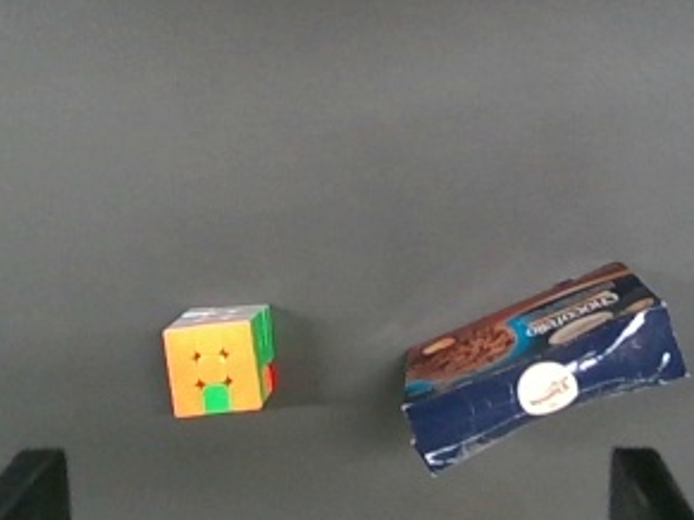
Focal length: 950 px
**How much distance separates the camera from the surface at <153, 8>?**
Somewhere near 24.0 in.

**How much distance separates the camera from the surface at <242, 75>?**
Somewhere near 24.2 in.

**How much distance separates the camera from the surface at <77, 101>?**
Somewhere near 24.6 in.

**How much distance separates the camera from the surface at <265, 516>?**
Somewhere near 26.4 in.

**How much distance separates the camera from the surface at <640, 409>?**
Somewhere near 25.1 in.

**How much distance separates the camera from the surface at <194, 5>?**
Somewhere near 23.9 in.

